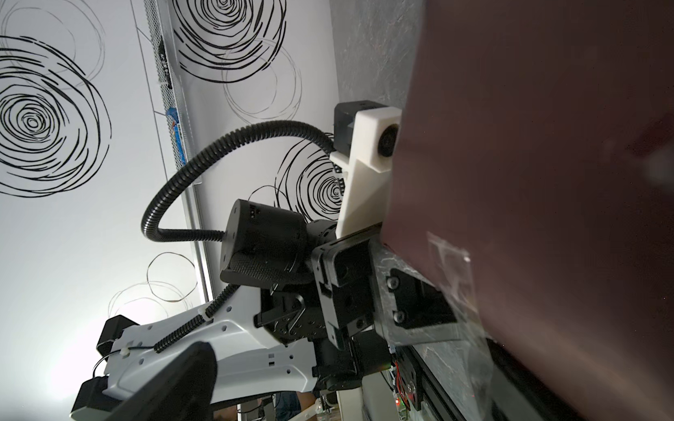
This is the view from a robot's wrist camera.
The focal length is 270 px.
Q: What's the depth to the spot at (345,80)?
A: ~57.0 centimetres
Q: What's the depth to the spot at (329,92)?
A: ~70.2 centimetres
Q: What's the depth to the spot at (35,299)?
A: ~65.9 centimetres
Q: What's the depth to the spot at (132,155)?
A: ~64.3 centimetres
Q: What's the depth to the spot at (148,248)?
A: ~68.3 centimetres
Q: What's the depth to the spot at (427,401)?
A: ~38.9 centimetres
